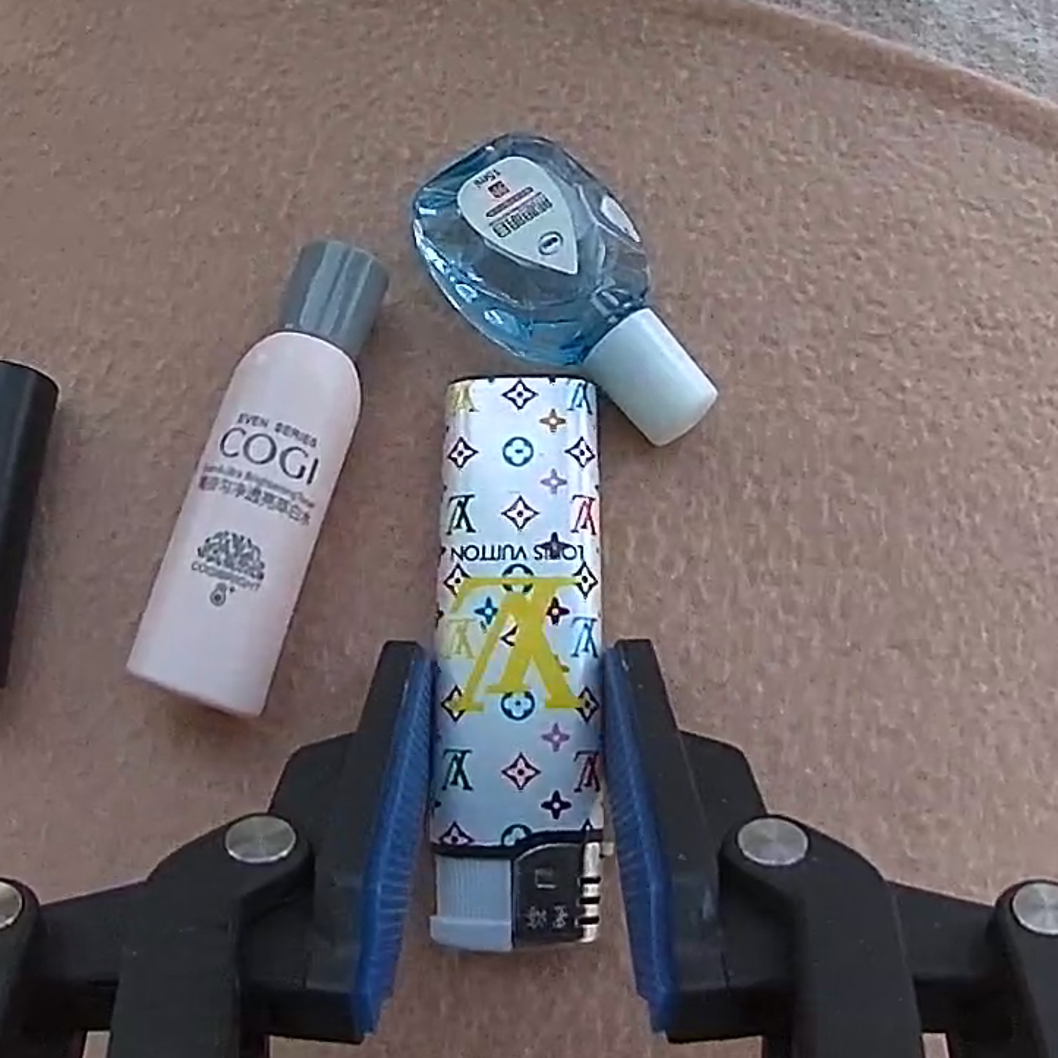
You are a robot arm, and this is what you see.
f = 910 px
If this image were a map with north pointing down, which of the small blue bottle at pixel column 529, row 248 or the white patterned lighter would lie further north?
the white patterned lighter
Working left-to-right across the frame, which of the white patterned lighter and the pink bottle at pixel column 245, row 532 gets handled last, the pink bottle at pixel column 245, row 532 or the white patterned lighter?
the white patterned lighter
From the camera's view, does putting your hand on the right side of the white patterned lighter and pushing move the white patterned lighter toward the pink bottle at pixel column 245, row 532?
yes
